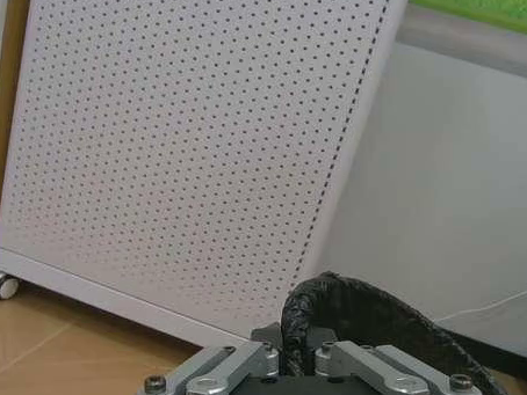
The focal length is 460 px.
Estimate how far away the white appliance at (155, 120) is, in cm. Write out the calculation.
Physical span ≈ 54.6 cm
Edge pixels: (18, 97), (352, 153)
Span in pixels = √((352 - 18)² + (153 - 97)²) = 339 px
Distance = focal length · physical span / span in pixels = 460 · 54.6 / 339 = 74.1 cm
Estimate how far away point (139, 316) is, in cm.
78.5
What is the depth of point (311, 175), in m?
0.683
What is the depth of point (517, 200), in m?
1.092
